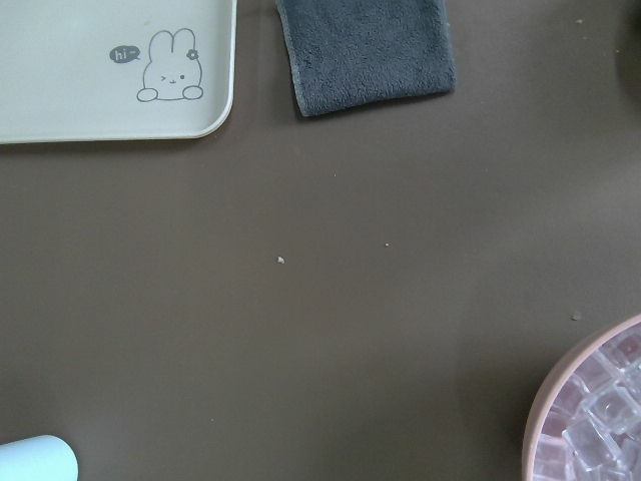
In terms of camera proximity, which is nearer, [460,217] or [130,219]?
[460,217]

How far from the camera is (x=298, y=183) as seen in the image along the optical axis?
36.9 centimetres

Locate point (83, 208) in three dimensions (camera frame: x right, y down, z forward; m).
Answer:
(-0.205, -0.026, 0.398)

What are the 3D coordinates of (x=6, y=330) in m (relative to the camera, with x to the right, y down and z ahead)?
(-0.273, 0.079, 0.400)

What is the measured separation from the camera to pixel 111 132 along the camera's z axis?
396mm

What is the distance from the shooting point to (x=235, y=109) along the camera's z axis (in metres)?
0.38

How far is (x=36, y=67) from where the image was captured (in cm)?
41.6

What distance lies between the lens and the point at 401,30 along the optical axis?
1.169ft

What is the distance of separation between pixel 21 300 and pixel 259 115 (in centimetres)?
26.1

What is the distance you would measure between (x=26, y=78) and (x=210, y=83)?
0.584 feet

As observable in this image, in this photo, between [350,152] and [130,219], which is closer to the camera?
[350,152]

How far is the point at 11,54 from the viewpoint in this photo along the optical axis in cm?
42.2

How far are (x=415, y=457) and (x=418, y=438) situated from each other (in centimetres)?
1.4

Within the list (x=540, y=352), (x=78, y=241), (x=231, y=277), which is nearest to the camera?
(x=540, y=352)

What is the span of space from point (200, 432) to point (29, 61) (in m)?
0.36

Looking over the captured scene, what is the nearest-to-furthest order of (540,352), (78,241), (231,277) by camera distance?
(540,352) < (231,277) < (78,241)

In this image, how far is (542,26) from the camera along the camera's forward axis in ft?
1.14

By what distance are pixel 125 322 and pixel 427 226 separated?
25.6 centimetres

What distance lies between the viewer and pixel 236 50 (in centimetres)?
38.7

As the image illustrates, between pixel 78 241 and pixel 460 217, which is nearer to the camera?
pixel 460 217

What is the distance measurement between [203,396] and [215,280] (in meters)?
0.09

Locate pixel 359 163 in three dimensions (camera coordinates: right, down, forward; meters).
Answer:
(0.029, -0.059, 0.362)

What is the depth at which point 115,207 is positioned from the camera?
0.39 meters
